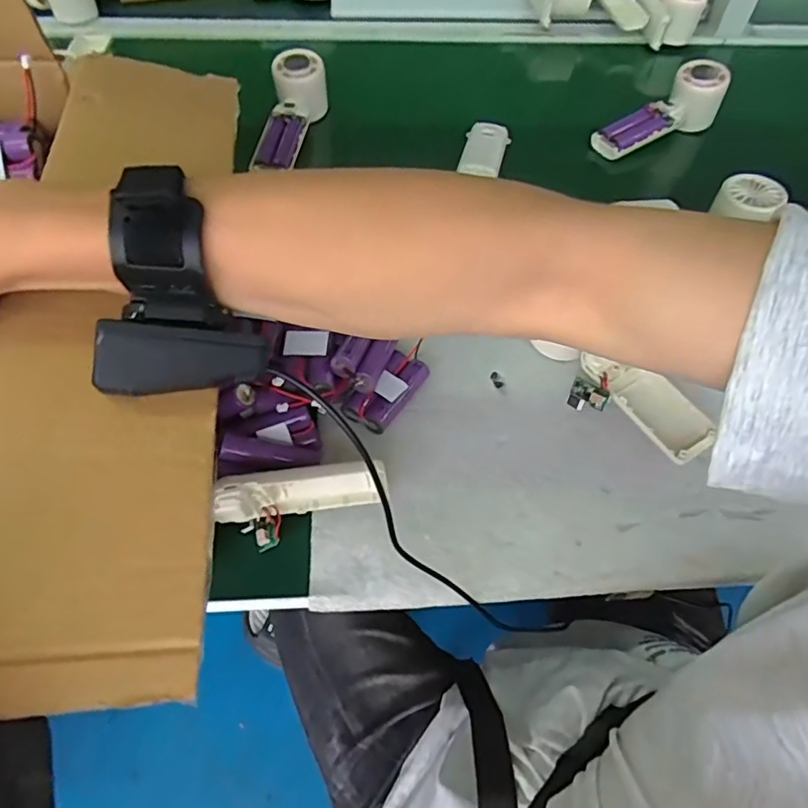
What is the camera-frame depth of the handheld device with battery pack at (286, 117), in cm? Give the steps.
Edge pixels: (307, 49), (281, 169)
Real size across the view ≈ 13.5 cm
Size in the image = sqrt((307 - 281)^2 + (169 - 49)^2) = 123 px
Focal length ≈ 570 px
Distance from the camera = focal length * real size / size in the image = 570 * 13.5 / 123 = 62.6 cm
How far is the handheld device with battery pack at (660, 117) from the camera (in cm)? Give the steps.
Edge pixels: (607, 160), (728, 68)
Real size across the view ≈ 17.5 cm
Size in the image = sqrt((728 - 607)^2 + (160 - 68)^2) = 152 px
Distance from the camera = focal length * real size / size in the image = 570 * 17.5 / 152 = 65.6 cm
